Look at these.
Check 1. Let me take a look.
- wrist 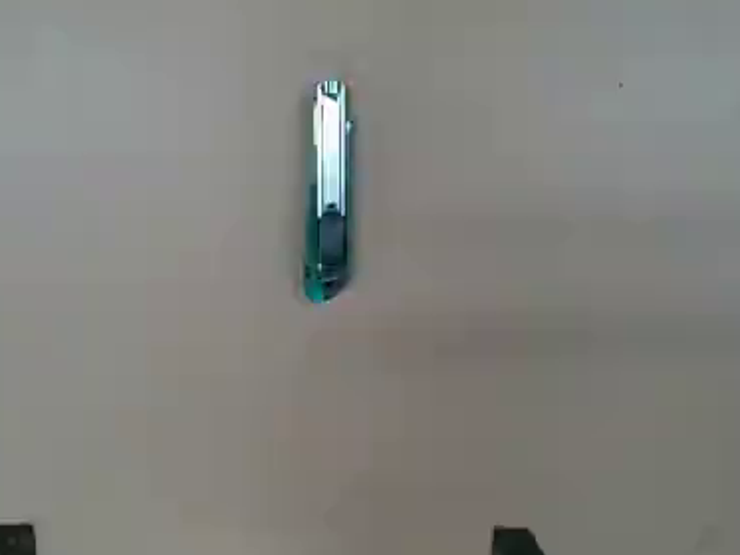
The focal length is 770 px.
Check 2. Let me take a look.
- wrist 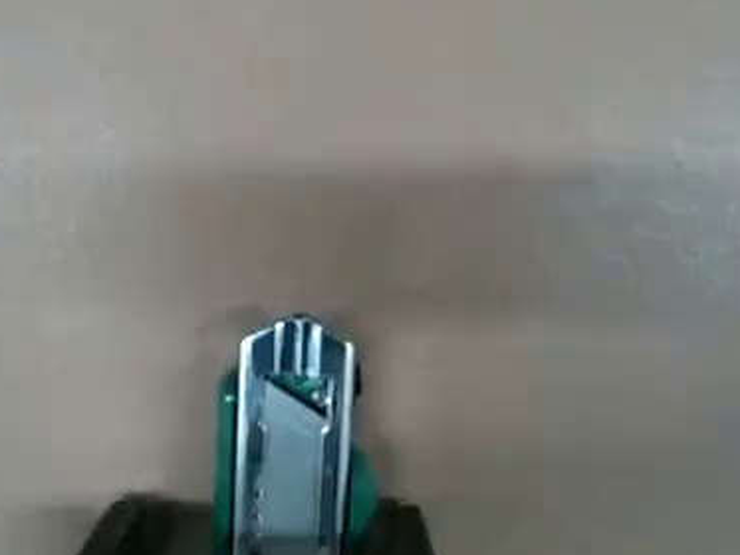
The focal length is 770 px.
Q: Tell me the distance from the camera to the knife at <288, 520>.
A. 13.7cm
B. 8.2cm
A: A
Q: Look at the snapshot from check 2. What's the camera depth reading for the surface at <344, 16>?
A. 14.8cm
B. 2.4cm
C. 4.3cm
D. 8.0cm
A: A
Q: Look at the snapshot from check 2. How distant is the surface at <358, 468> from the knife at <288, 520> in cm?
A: 1.6cm.
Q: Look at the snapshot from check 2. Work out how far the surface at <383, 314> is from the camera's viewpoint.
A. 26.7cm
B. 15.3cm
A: B
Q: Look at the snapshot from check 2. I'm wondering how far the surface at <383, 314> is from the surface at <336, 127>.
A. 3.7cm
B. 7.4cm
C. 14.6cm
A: A
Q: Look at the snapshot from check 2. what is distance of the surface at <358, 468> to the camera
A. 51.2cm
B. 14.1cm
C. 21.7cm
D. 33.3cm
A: B
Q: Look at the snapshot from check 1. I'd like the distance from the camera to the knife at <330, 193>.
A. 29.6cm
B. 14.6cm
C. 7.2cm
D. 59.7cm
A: D
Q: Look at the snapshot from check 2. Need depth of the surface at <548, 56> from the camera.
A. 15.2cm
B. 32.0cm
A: A
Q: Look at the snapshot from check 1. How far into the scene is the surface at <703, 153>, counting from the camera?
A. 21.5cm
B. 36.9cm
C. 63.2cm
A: C
